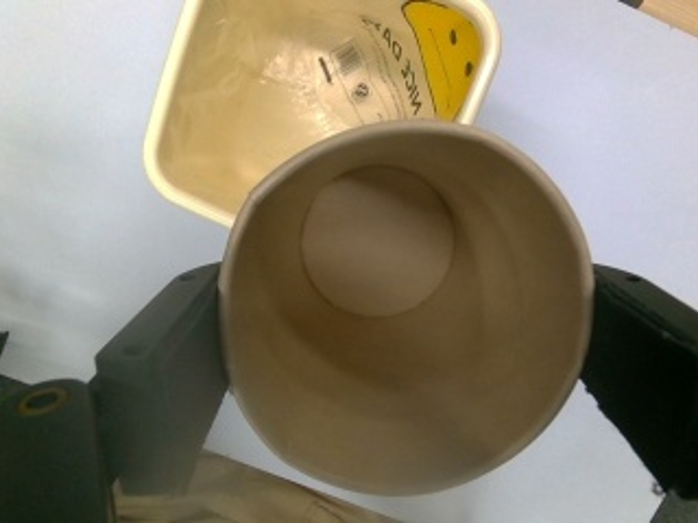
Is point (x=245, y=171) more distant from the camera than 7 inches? yes
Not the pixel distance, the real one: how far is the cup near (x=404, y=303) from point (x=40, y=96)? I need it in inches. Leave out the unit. 14.7
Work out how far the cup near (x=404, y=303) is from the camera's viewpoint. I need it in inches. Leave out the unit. 6.9
